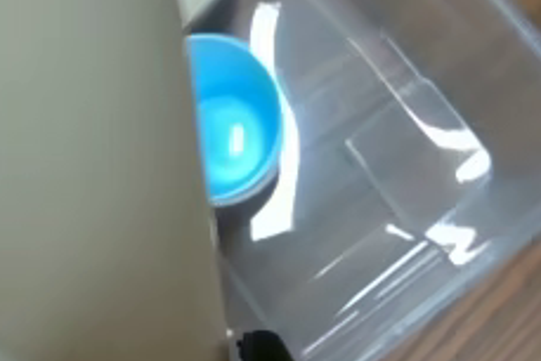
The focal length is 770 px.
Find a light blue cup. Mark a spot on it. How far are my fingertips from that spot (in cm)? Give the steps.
Where the fingertips would meet: at (223, 359), depth ≈ 9.5 cm
Light blue cup: at (237, 93), depth ≈ 35.1 cm
Forward = object depth − fingertip depth = 35.1 − 9.5 = 25.6 cm
Right of the fingertips ≈ 0.4 cm
Down from the fingertips ≈ -3.1 cm
Straight-line distance = √(forward² + right² + down²) = √(25.6² + 0.4² + (-3.1)²) = 25.8 cm
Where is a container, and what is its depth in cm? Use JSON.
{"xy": [447, 135], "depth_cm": 48.6}
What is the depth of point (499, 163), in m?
0.481
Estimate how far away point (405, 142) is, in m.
0.487
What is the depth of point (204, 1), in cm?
44.8
